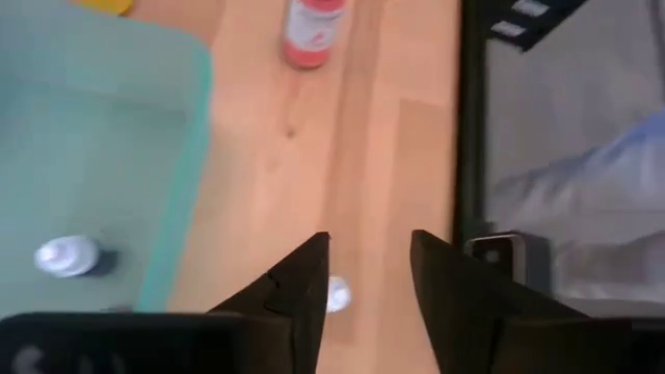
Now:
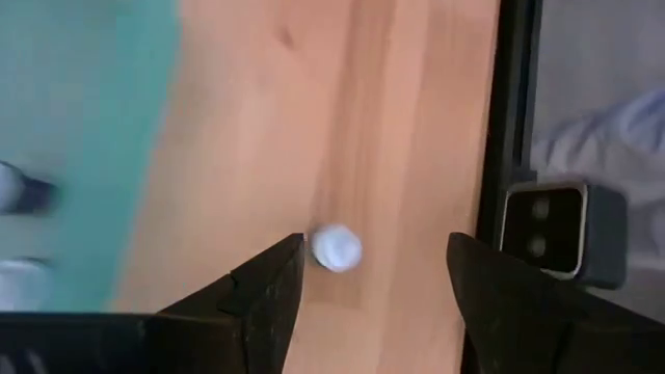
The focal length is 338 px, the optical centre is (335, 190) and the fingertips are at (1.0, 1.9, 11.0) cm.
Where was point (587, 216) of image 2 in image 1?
[526, 263]
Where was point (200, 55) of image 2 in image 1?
[224, 147]
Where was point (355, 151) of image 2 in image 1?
[345, 214]
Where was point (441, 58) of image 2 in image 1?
[410, 135]
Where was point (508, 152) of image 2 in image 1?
[469, 209]
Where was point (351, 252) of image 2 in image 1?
[343, 297]
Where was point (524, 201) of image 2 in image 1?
[479, 250]
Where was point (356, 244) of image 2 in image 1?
[346, 289]
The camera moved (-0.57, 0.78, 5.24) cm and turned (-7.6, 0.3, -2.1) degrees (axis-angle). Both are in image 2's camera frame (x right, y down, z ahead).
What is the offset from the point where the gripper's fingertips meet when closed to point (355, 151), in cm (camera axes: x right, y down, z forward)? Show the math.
In image 1: (345, 214)
Lens distortion: small, but the point shifts too little to triangulate reliably
Depth: about 18.8 cm
Right of the camera = (x - centre x) * depth / focal length = (355 - 335) * 18.8 / 338 = 1.1 cm
Down from the camera = (y - centre y) * depth / focal length = (151 - 190) * 18.8 / 338 = -2.2 cm
From the fingertips = (right, down, depth) - fingertips = (1.1, -2.2, 18.8) - (1.0, 1.9, 11.0) = (0.1, -4.1, 7.8) cm
Is that point where the fingertips would close? no
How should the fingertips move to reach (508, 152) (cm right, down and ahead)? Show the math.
In image 1: (469, 209)
Lens distortion: small
Corrected for the turn = (469, 209) rotated by (7.6, -0.3, 2.1) degrees = (467, 169)
Parallax in x = 467 - 508 = -41 px
Pixels from centre = 467 - 335 = 132 px
Depth = (focal length * move right - pixels from centre * move ahead) / parallax = (338 * (-0.57) - 132 * 5.24) / (-41) = (-192.66 - 691.68) / (-41) = -884.34 / (-41) = 21.6 cm
Right of the camera: about 11.2 cm
Down from the camera: about -2.5 cm
From the fingertips = (right, down, depth) - fingertips = (11.2, -2.5, 21.6) - (1.0, 1.9, 11.0) = (10.2, -4.4, 10.6) cm
Is that point where the fingertips would close? no
